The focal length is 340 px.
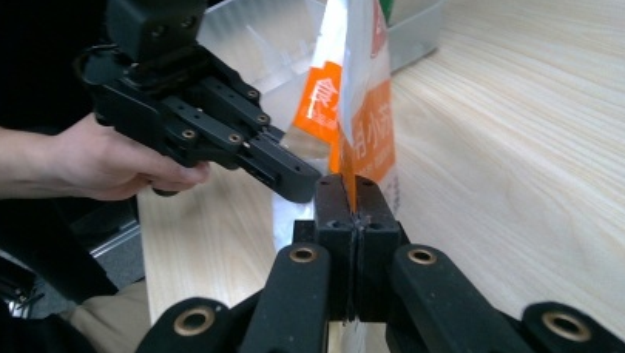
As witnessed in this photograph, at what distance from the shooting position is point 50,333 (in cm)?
31.2

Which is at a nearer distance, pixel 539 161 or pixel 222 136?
pixel 222 136

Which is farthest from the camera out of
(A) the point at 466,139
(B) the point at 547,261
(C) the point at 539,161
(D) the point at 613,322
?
(A) the point at 466,139

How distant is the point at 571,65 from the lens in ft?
0.89

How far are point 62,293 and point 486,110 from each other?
23.48 inches

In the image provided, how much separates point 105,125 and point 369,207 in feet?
0.58

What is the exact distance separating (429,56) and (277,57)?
176 mm

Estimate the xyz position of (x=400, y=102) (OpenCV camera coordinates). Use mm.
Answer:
(80, -67, 306)

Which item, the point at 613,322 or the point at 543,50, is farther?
the point at 543,50

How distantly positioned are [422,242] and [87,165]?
216 mm

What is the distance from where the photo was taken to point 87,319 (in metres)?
0.34

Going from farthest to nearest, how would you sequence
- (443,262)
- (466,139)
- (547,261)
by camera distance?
(466,139)
(547,261)
(443,262)

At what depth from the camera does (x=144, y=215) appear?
0.31 meters

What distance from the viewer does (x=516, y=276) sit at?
0.589 feet

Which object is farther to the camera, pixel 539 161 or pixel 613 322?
pixel 539 161

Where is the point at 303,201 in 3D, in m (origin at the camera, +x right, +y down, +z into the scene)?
(-0.005, 0.013, 0.182)

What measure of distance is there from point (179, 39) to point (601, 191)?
0.860 ft

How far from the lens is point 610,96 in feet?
0.79

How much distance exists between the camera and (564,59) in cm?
28.0

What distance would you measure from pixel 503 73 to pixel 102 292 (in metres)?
0.60

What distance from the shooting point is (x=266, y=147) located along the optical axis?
179 millimetres

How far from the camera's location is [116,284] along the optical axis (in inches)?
44.60

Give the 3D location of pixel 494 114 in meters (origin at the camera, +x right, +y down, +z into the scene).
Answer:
(0.142, -0.048, 0.261)
